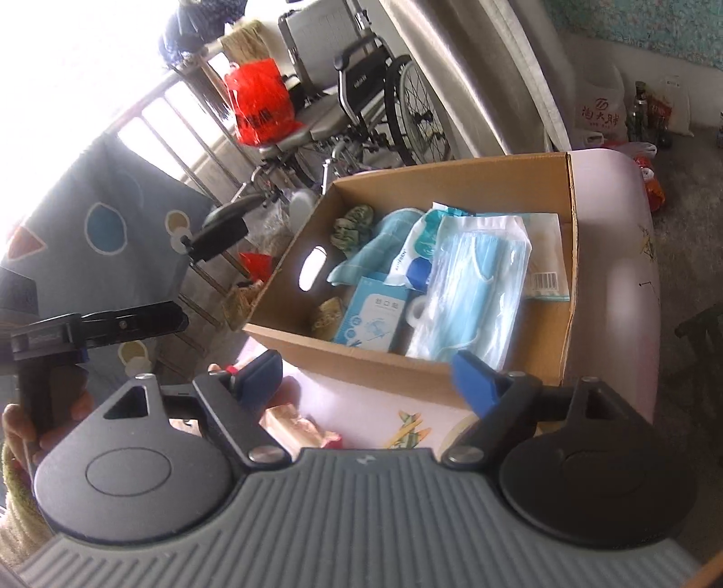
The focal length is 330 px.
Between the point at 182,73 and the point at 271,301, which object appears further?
the point at 182,73

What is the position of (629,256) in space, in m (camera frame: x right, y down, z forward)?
(0.350, -0.029, 0.352)

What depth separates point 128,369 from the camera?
3.735 ft

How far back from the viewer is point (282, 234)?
1528 mm

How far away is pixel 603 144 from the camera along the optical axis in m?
0.90

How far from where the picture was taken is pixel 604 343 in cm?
30.9

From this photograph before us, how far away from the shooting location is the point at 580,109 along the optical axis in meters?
0.98

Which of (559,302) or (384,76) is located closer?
(559,302)

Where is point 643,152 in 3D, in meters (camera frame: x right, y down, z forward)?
(0.910, -0.411, 0.779)

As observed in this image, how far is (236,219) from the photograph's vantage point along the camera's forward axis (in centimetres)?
102.0

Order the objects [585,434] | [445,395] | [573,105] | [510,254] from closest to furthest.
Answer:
[585,434], [445,395], [510,254], [573,105]

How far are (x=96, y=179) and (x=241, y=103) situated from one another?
67.8cm

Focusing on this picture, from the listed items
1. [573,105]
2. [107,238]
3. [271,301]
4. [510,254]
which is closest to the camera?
[510,254]

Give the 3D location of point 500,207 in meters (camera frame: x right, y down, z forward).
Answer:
(0.192, -0.100, 0.452)

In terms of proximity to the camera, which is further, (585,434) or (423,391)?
(423,391)

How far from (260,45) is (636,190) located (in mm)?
1888

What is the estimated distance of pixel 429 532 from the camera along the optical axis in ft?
0.12

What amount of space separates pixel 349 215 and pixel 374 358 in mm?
307

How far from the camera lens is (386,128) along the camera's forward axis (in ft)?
3.77

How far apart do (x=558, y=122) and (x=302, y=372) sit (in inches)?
32.70

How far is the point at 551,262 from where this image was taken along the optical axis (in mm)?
385

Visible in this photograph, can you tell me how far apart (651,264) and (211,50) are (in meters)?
1.90

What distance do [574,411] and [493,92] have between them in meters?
0.88
